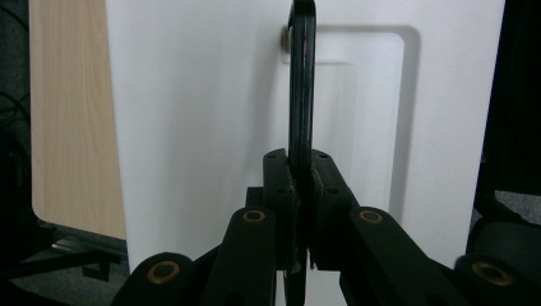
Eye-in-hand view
What's the camera depth reading for point (505, 180)?
Answer:
509 millimeters.
Depth check: which is nearer the camera, point (42, 19) or point (26, 230)?
Answer:
Point (42, 19).
Find the depth of point (118, 182).
Answer:
443 millimeters.
Which of these two is further from the camera: point (44, 237), point (499, 253)?
Answer:
Point (44, 237).
Guess how far point (74, 69) is from the lens.
Answer:
416 millimeters.
